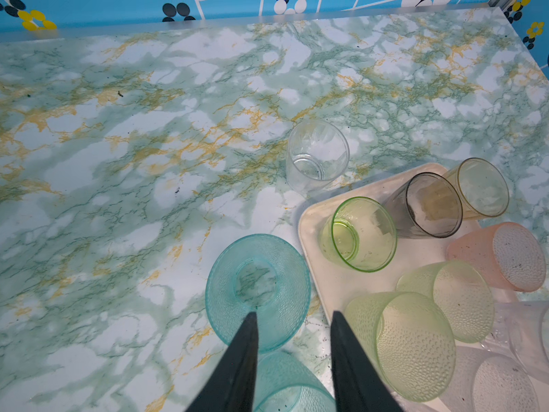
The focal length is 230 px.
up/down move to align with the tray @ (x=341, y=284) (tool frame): Down by 0.146 metres.
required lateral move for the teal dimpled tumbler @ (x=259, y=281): Left.
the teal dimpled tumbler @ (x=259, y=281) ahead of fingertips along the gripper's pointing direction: 0.146 metres.
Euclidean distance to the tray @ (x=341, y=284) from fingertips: 0.221 metres.
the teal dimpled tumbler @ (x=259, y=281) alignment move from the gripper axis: Left by 0.039 metres, down by 0.131 metres.
